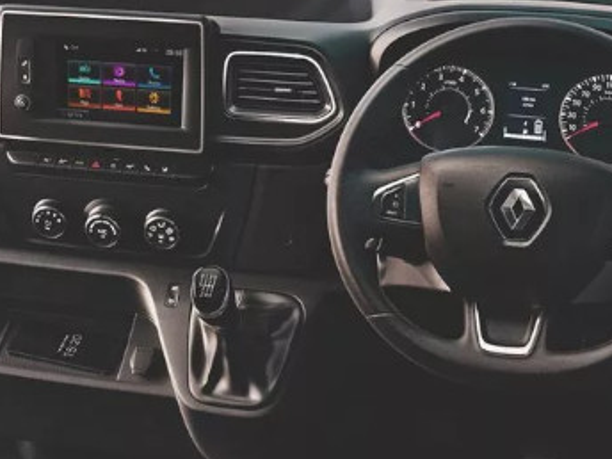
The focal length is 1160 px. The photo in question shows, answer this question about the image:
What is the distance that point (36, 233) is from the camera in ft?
7.06

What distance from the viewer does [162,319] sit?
215 cm

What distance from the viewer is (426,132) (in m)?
1.79

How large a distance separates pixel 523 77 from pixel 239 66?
48 centimetres

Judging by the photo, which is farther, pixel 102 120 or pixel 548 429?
pixel 548 429

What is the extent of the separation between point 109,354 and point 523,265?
952 millimetres

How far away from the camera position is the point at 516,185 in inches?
64.2

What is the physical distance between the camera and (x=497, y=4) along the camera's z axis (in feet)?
6.57

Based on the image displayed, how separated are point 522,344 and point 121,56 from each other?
82cm

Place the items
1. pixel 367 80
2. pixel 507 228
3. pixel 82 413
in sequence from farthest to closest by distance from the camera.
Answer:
pixel 82 413
pixel 367 80
pixel 507 228

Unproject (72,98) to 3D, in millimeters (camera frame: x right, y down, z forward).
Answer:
(-402, -224, 1988)

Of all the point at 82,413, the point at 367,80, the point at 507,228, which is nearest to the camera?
the point at 507,228

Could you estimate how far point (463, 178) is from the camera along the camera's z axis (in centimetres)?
165

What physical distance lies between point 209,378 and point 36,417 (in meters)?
0.51

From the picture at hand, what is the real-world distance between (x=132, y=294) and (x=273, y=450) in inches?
15.8

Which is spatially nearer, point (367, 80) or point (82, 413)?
point (367, 80)

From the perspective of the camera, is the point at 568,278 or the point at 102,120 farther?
the point at 102,120

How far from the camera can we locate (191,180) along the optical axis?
2014 millimetres

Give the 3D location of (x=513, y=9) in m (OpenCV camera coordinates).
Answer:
(0.35, -0.37, 1.99)

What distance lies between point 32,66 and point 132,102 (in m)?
0.18

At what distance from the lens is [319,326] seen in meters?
2.14

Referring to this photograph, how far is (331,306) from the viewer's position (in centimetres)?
213

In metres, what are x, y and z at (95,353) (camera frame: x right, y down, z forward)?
(-0.41, 0.24, 2.27)
